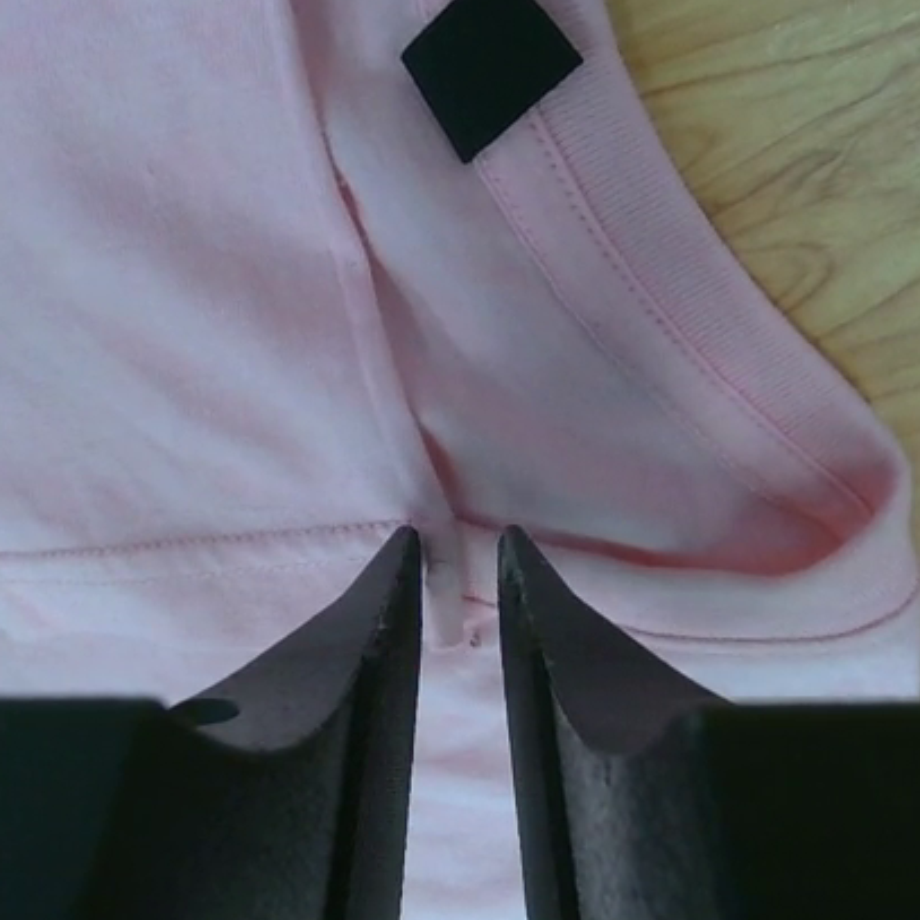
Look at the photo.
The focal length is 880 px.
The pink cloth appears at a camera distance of 13.9cm.
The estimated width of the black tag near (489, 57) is 1.9cm.
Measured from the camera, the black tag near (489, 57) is 11.1cm away.
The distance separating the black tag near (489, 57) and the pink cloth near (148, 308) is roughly 6.7cm.
